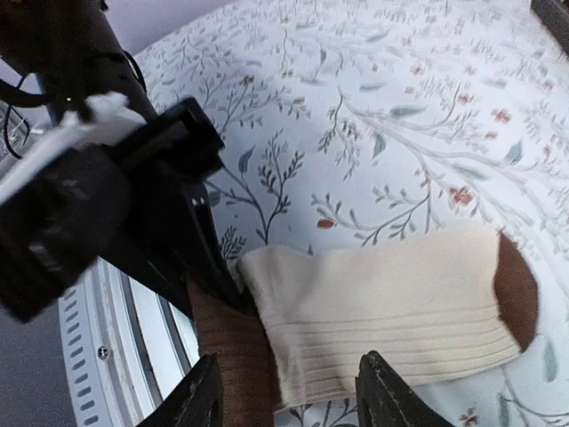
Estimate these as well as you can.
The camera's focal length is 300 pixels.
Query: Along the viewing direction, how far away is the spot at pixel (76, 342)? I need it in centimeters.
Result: 18.4
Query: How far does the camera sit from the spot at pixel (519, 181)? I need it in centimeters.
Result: 16.4
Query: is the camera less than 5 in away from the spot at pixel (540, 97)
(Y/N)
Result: N
